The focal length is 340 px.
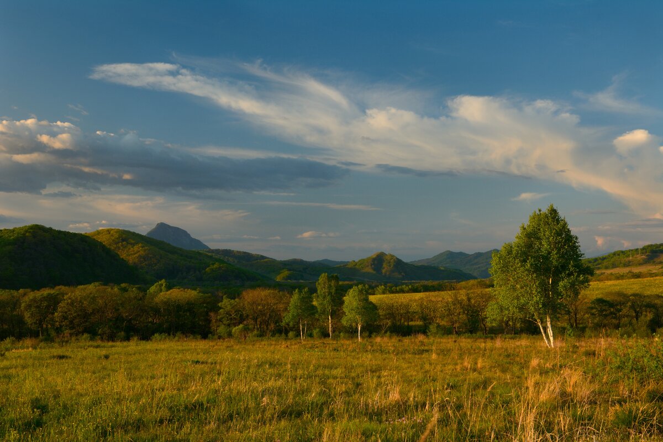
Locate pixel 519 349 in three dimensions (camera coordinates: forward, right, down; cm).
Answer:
(2658, 1468, 1002)

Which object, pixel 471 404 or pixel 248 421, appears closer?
pixel 248 421

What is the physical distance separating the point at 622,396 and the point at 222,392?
1106cm

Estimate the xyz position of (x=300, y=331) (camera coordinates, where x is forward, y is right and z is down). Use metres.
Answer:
(62.72, -5.65, 20.39)

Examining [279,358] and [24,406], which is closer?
[24,406]

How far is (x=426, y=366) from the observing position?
17.3 metres

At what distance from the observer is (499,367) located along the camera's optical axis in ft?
54.4

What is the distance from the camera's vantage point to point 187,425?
23.6 ft

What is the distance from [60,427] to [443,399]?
9138 millimetres

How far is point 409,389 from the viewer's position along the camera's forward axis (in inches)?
431

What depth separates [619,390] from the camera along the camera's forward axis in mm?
9664

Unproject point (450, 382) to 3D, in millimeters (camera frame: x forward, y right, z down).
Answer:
(12250, 4281, 5811)

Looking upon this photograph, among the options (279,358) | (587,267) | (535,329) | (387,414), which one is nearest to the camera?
(387,414)

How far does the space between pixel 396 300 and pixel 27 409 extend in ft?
249

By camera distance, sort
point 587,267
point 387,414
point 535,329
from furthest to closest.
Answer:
1. point 535,329
2. point 587,267
3. point 387,414

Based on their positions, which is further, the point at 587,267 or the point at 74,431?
the point at 587,267

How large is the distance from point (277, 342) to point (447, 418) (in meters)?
38.8

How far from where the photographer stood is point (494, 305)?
31.0 m

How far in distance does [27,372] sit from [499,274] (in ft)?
108

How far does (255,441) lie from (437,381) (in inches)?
332

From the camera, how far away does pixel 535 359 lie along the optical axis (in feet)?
56.4

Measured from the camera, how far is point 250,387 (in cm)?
1051

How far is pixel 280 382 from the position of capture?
1128 cm
